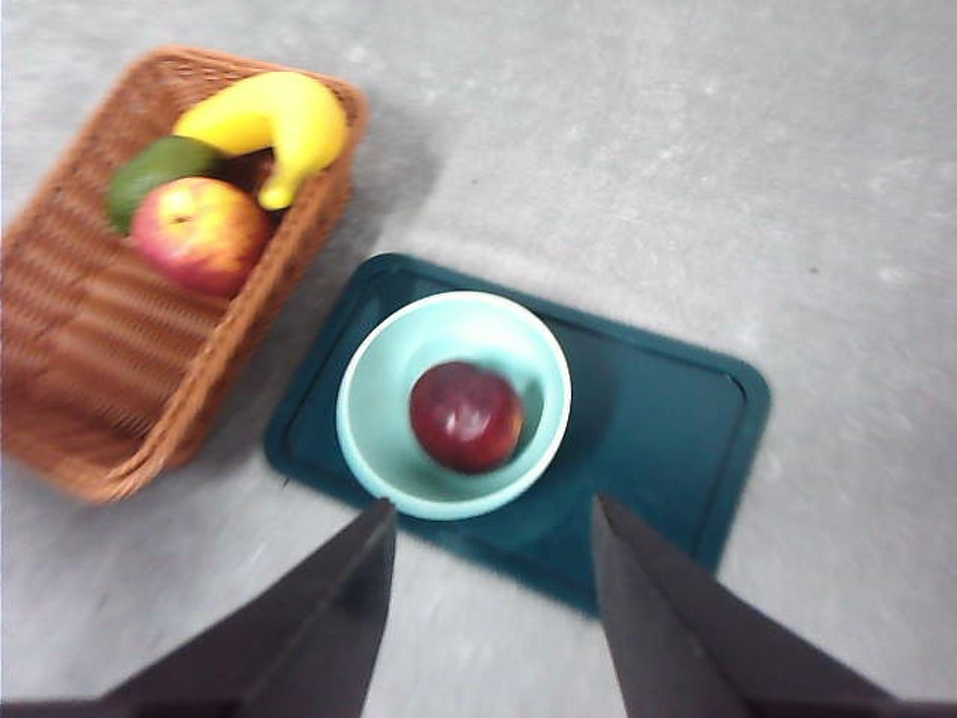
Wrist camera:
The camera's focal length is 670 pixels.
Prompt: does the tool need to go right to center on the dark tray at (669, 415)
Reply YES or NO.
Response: YES

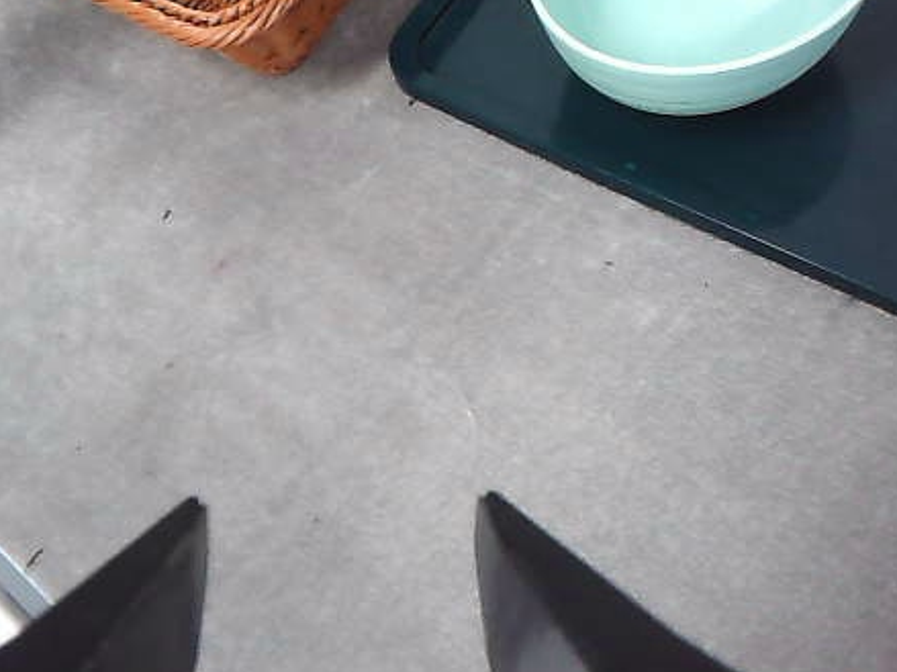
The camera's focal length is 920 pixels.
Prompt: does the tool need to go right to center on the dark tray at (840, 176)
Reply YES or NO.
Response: YES

